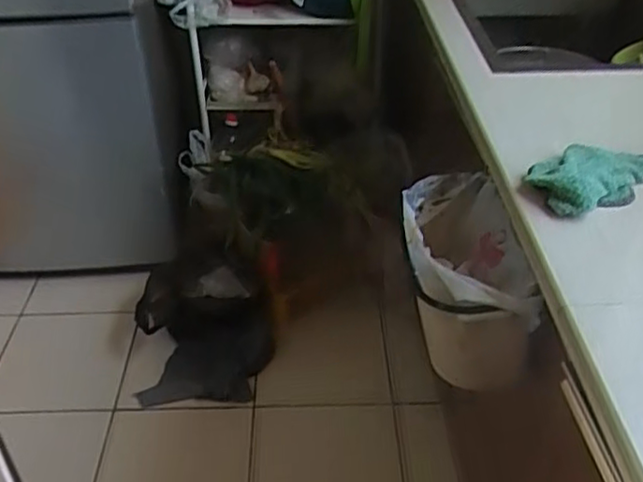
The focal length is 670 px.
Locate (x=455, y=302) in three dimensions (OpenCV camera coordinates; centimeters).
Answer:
(14.4, 6.6, 72.2)

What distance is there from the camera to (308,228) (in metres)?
1.589

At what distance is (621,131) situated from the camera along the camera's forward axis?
3.385ft

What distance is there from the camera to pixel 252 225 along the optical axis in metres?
1.602

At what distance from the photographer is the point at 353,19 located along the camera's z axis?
1656 mm

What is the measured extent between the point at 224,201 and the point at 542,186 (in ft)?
3.382

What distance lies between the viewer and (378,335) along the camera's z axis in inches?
62.18

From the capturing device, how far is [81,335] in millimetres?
1593

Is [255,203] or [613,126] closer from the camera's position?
[613,126]

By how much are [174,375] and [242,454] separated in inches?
9.37

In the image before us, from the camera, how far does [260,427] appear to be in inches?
55.67

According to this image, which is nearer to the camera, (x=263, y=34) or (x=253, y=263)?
(x=253, y=263)

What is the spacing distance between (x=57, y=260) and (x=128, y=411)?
0.513 meters

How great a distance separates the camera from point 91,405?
142.8 centimetres

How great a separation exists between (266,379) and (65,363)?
463 mm

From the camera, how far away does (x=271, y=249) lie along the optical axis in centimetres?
154.1

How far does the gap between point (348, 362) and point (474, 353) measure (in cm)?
77.2

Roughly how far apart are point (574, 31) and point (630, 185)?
822mm

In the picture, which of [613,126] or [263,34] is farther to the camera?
[263,34]

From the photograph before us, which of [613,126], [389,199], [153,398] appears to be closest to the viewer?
[613,126]

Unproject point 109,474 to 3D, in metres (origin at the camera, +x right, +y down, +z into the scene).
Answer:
(-0.439, 0.481, 1.393)

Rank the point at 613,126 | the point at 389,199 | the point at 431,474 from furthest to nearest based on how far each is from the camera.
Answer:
the point at 389,199 → the point at 431,474 → the point at 613,126

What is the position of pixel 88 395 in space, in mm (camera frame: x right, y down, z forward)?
(-500, 331, 1442)
